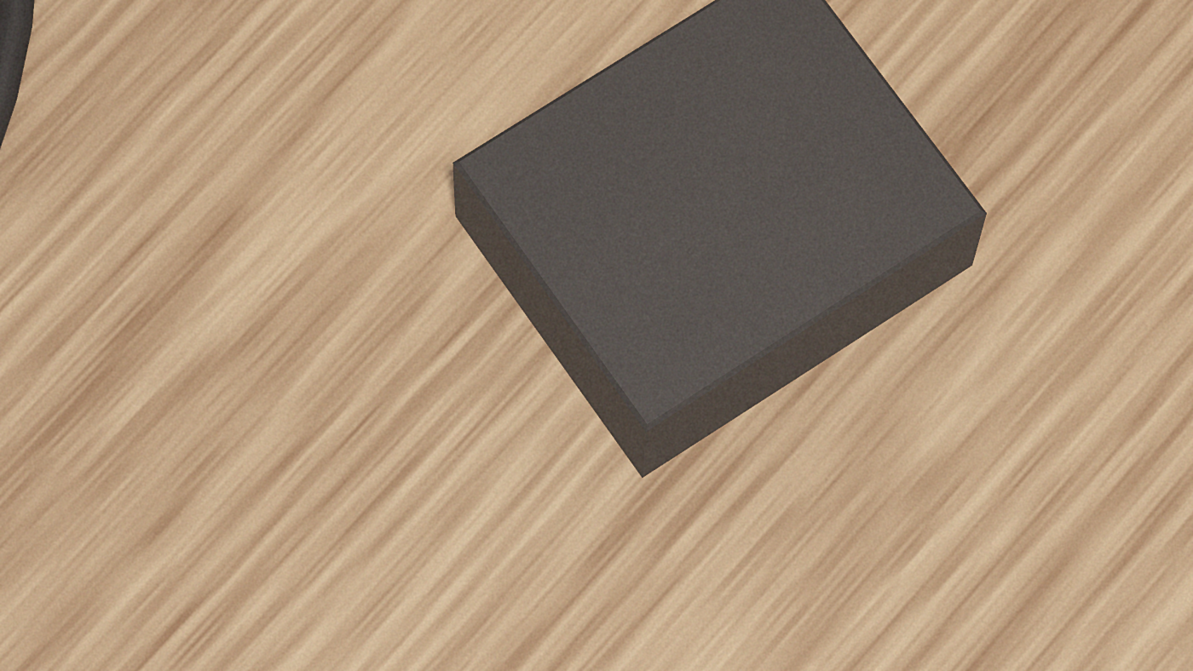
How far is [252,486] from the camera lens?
0.73m

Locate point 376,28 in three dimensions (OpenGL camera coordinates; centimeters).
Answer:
(-4.0, 5.5, -75.7)

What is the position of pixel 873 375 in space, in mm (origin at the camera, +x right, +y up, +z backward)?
(48, -7, -736)

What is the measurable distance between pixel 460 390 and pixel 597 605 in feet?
0.15

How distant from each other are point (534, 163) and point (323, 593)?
0.269ft

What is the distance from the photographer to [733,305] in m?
0.71

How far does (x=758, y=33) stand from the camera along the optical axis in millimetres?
728

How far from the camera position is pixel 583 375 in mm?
723

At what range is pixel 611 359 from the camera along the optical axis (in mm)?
707

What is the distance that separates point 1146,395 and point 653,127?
0.10 metres

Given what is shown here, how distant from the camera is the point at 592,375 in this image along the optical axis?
2.350ft

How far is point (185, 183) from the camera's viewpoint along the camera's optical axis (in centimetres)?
74.6

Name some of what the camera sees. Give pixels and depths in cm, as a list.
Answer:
- box (716,217): 71.6 cm

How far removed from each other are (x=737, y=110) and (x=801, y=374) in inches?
1.89

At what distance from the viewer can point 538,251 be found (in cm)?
71.4
